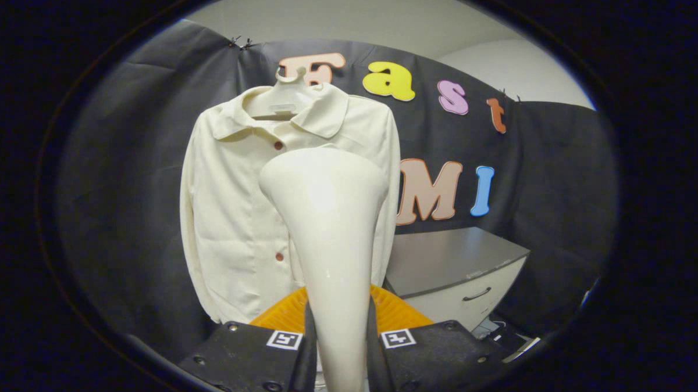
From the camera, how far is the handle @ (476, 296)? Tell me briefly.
Along the camera's viewing axis, the handle @ (476, 296) is 33.2 cm out.
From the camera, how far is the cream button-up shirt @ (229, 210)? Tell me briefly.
Along the camera's viewing axis, the cream button-up shirt @ (229, 210) is 26.9 cm out.
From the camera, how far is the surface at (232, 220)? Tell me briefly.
Along the camera's viewing axis, the surface at (232, 220) is 26.9 cm out.
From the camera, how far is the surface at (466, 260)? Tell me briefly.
Along the camera's viewing axis, the surface at (466, 260) is 41.2 cm out.
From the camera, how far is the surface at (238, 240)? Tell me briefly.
Along the camera's viewing axis, the surface at (238, 240) is 27.1 cm out.
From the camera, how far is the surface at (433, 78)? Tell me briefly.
Along the camera's viewing axis, the surface at (433, 78) is 69.1 cm out.
